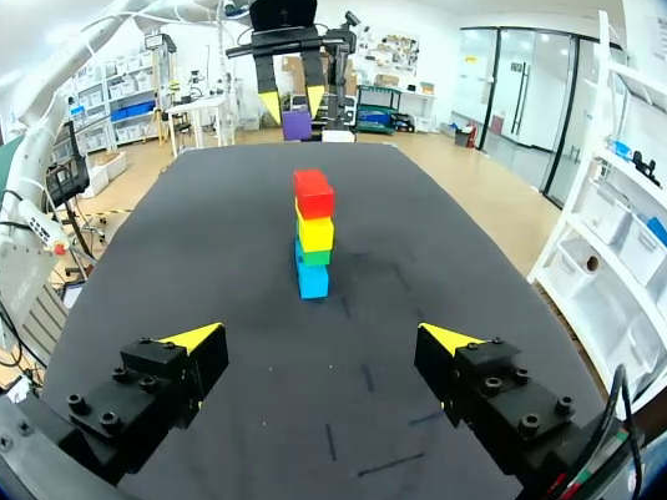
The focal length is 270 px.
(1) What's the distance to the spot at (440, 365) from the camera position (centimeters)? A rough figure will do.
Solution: 8 centimeters
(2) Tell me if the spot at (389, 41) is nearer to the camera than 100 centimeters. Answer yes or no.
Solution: No
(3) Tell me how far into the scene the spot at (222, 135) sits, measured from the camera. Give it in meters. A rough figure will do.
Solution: 2.49 meters
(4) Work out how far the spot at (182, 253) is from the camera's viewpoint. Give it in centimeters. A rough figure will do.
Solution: 34 centimeters
